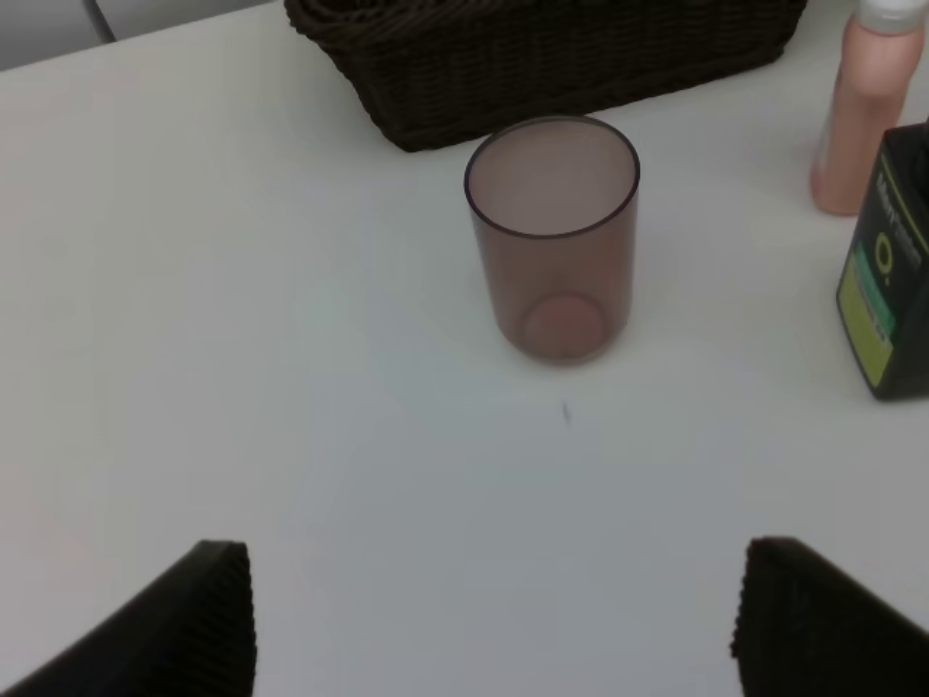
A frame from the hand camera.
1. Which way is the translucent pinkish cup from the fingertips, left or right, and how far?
Something like 1.2 inches to the right.
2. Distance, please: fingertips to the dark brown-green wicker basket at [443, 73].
That's about 14.0 inches.
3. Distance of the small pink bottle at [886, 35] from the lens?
It's roughly 13.9 inches from the lens.
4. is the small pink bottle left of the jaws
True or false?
false
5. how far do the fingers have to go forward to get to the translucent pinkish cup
Approximately 10.6 inches.
